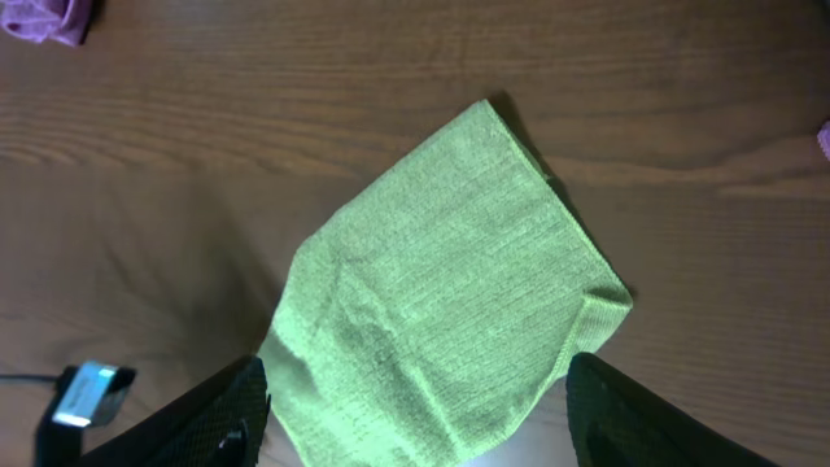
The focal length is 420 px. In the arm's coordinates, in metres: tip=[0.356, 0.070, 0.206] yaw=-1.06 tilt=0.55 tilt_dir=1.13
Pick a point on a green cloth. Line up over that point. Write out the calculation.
Green cloth: at (454, 287)
Going straight down, the gripper lands at: (514, 283)
Error right in the image ≈ -0.044 m
Error up in the image ≈ -0.004 m
Image right, in the arm's axes = (cos(yaw), sin(yaw)) = (cos(-1.06), sin(-1.06)) = (0.489, -0.872)
Image up, in the arm's axes = (-sin(yaw), cos(yaw)) = (0.872, 0.489)
Move = error right × image right + error up × image up = -0.044 × (0.489, -0.872) + (-0.004) × (0.872, 0.489) = (-0.025, 0.036) m
New position = tip + move = (0.356, 0.070) + (-0.025, 0.036) = (0.331, 0.106) m
Length of the move = √((-0.025)² + 0.036²) = 0.044 m
Lined up before the move (within 0.02 m)? 0.044 ≥ 0.02, so no
